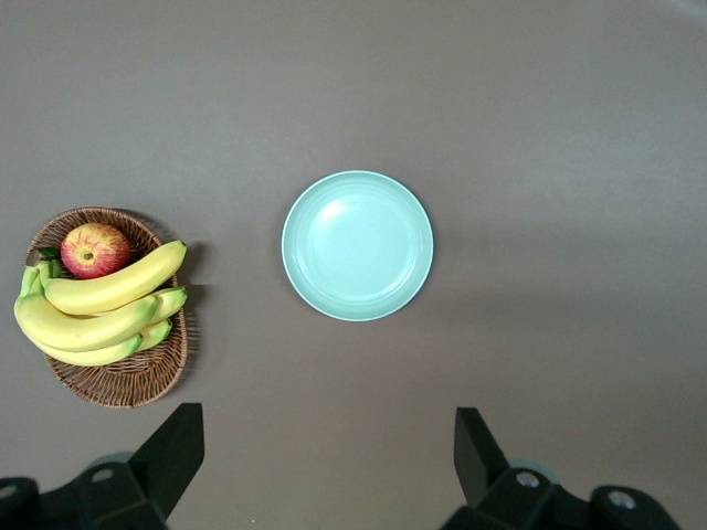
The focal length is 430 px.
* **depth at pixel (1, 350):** 62 cm
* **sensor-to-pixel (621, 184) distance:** 57 cm
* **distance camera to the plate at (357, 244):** 58 cm
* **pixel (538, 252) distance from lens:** 58 cm
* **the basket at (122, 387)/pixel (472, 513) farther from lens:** the basket at (122, 387)
